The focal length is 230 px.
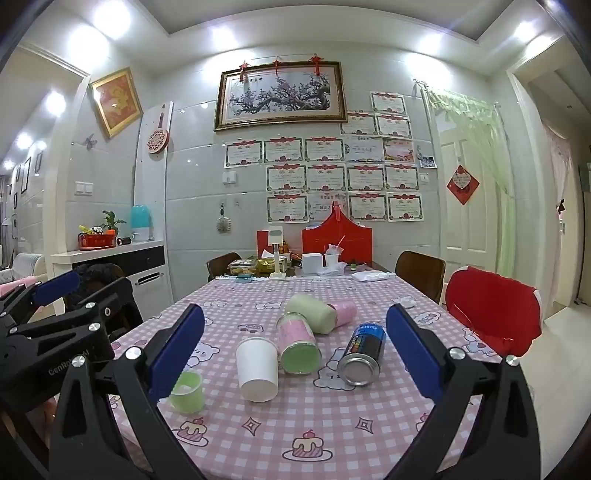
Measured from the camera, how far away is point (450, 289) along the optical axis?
678 millimetres

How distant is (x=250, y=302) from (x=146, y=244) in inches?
43.98

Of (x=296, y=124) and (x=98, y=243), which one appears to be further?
(x=296, y=124)

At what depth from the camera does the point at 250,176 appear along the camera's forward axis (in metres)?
1.492

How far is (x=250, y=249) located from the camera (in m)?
1.528

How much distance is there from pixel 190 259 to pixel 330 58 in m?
1.920

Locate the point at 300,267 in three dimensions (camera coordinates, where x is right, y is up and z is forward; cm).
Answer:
(3.4, -13.8, 118.9)

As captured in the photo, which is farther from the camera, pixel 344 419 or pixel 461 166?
pixel 461 166

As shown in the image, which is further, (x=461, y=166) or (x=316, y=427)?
(x=461, y=166)

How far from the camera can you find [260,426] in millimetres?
215

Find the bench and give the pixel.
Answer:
(332, 436)

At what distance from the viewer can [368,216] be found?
145.4 centimetres

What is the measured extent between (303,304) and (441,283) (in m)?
0.641

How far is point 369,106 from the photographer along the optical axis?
4.542ft

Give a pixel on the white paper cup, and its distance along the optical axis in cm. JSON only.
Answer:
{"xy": [258, 369], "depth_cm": 27.2}

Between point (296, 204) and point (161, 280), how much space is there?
1.140m

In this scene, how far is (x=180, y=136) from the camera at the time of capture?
1.504m

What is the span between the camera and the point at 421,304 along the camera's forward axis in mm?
581

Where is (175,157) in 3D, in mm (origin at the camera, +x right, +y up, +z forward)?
(-925, 658, 1520)
